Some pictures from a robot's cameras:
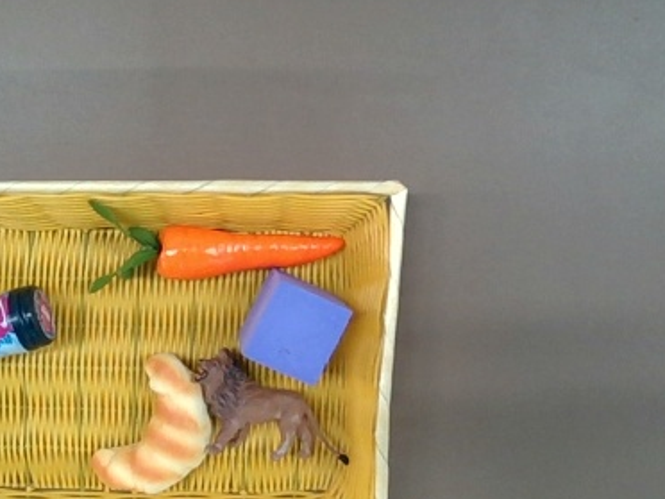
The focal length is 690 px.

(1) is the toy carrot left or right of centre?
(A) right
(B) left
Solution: B
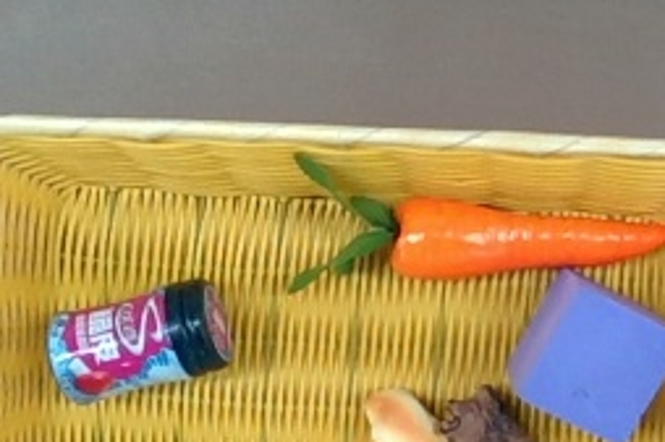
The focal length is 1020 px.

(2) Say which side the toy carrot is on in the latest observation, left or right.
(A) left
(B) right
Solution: B
